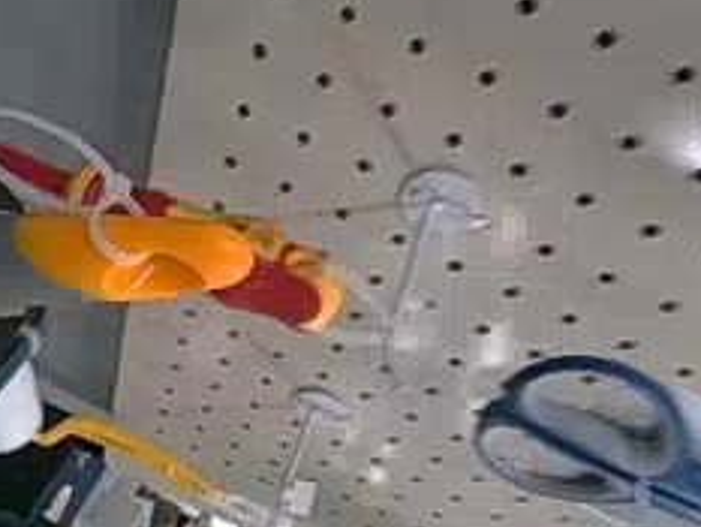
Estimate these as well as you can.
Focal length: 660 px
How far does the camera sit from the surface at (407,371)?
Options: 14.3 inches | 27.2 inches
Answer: 14.3 inches
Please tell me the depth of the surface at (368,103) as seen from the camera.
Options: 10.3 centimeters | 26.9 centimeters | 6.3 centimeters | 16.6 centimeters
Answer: 26.9 centimeters
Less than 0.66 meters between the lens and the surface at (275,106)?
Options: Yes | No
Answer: Yes
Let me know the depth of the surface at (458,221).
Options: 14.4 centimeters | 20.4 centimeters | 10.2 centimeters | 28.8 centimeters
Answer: 28.8 centimeters
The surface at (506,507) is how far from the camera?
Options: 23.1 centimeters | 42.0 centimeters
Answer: 42.0 centimeters
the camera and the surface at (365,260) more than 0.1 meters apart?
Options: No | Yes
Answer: Yes
